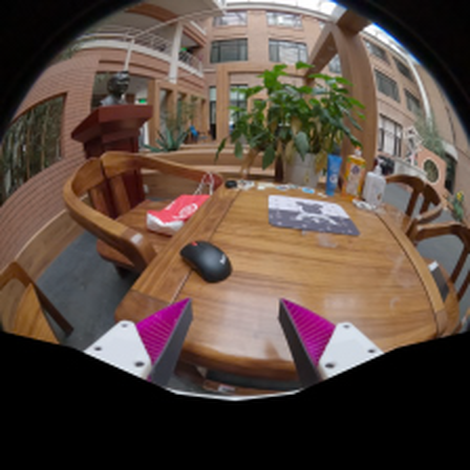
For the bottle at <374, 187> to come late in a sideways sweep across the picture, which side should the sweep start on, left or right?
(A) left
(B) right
(A) left
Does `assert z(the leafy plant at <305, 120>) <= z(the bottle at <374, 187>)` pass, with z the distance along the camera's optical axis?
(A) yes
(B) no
(B) no
